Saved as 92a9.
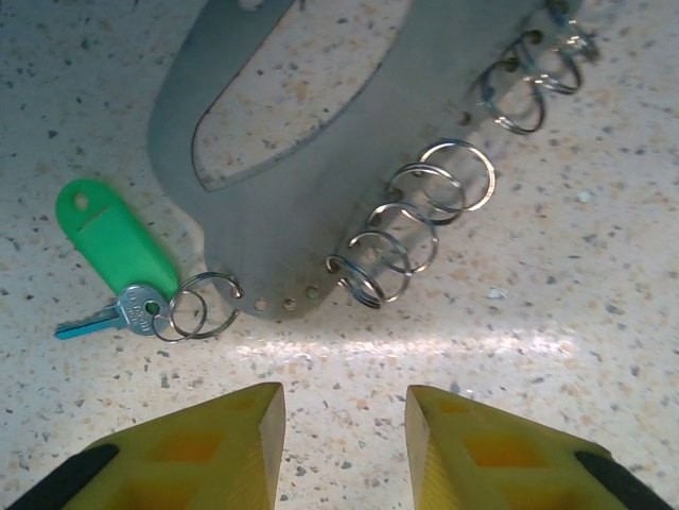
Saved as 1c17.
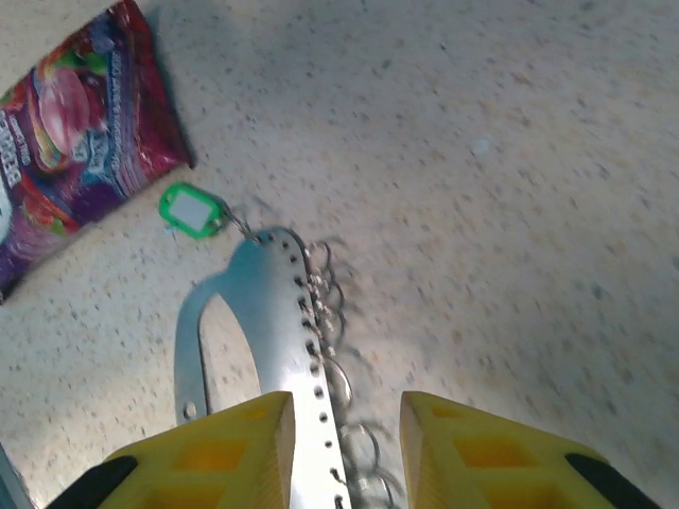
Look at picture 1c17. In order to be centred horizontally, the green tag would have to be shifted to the right.
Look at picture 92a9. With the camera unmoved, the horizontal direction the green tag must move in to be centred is right.
